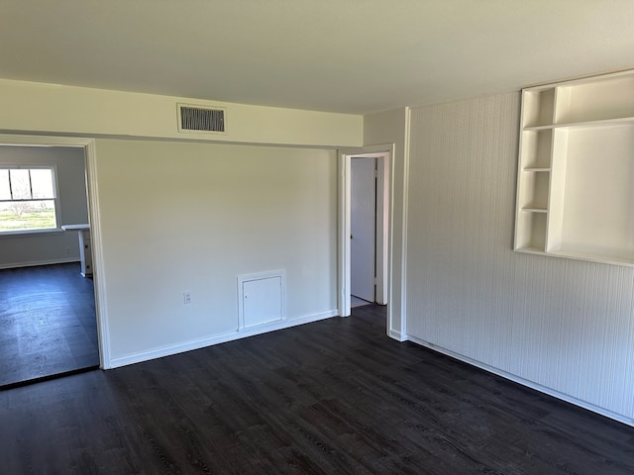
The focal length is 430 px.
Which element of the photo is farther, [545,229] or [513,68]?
[545,229]

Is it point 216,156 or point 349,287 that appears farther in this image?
point 349,287

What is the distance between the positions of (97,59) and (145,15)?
0.83m

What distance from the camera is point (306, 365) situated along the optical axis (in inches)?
155

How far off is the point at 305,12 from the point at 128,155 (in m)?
2.60

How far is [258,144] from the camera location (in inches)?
167

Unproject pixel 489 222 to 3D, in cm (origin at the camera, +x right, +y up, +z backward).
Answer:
(143, 13, -358)

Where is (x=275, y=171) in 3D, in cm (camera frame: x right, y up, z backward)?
(-44, 71, -468)

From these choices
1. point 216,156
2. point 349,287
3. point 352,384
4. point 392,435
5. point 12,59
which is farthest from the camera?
point 349,287

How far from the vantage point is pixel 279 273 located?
4840 mm

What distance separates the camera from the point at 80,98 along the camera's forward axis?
3.10m

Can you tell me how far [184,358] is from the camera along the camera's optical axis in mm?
4109

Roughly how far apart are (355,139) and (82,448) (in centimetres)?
358

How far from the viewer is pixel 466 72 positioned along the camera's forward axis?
276 centimetres

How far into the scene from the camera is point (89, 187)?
3.66m

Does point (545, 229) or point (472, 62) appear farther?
point (545, 229)

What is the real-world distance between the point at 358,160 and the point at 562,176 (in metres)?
3.06

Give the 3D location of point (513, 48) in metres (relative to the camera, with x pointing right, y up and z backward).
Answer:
(1.02, 0.98, -2.26)

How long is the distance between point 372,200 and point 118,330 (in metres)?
3.43

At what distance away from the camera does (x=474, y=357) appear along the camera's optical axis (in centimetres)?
385

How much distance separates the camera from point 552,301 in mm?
3234

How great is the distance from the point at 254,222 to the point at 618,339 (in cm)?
328

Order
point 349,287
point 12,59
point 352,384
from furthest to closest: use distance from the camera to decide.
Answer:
point 349,287, point 352,384, point 12,59
